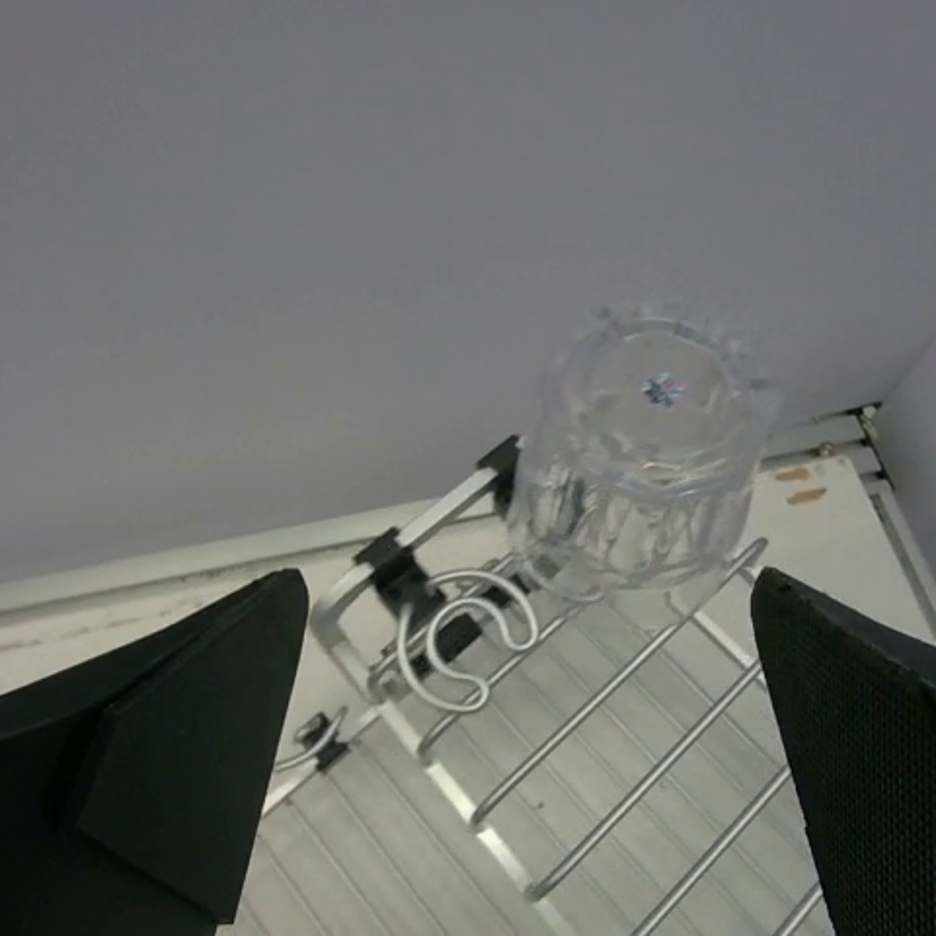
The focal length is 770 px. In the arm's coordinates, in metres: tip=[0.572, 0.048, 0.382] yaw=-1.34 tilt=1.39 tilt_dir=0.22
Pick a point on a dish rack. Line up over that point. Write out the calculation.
Dish rack: pixel (589, 790)
Going straight down, the gripper lands at: (525, 804)
Gap right in the picture ≈ 0.039 m
Gap up in the picture ≈ 0.008 m
Picture right, in the arm's axes = (cos(yaw), sin(yaw)) = (cos(-1.34), sin(-1.34)) = (0.229, -0.973)
Picture up, in the arm's axes = (-sin(yaw), cos(yaw)) = (0.973, 0.229)
Move = gap right * picture right + gap up * picture up = 0.039 * (0.229, -0.973) + 0.008 * (0.973, 0.229) = (0.017, -0.036) m
New position = tip + move = (0.572, 0.048) + (0.017, -0.036) = (0.589, 0.012) m
Length of the move = sqrt(0.017^2 + (-0.036)^2) = 0.040 m
Lined up before the move (within 0.02 m)? 0.040 >= 0.02, so no
